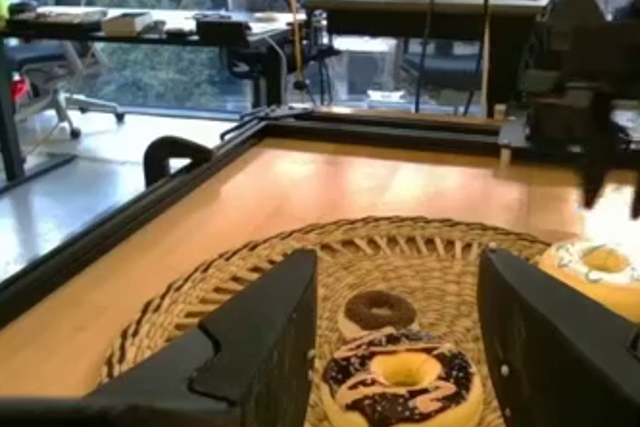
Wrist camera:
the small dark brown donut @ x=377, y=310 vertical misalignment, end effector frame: 19.0 cm down.
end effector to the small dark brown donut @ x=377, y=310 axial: 27.8 cm.
